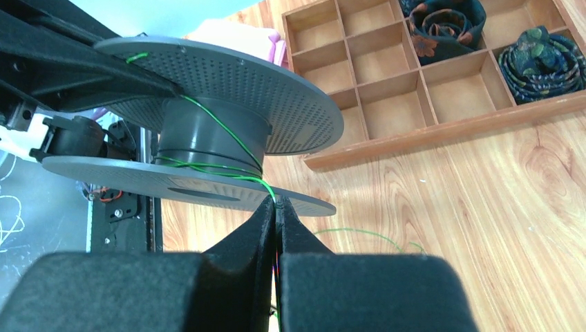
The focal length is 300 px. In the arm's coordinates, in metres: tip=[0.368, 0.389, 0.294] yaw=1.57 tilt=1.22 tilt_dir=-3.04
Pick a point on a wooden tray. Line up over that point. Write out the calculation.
Wooden tray: at (403, 100)
Going straight down, the gripper lands at: (341, 244)
Gap right in the image ≈ 0.102 m
Gap up in the image ≈ 0.198 m
Image right, in the arm's axes = (cos(yaw), sin(yaw)) = (cos(1.57), sin(1.57)) = (0.001, 1.000)
Image up, in the arm's axes = (-sin(yaw), cos(yaw)) = (-1.000, 0.001)
Move = gap right × image right + gap up × image up = 0.102 × (0.001, 1.000) + 0.198 × (-1.000, 0.001) = (-0.198, 0.102) m
Target = tip + move = (0.368, 0.389) + (-0.198, 0.102) = (0.170, 0.491) m
Distance to move = √((-0.198)² + 0.102²) = 0.223 m
Lined up to begin with (within 0.02 m)? 0.223 ≥ 0.02, so no
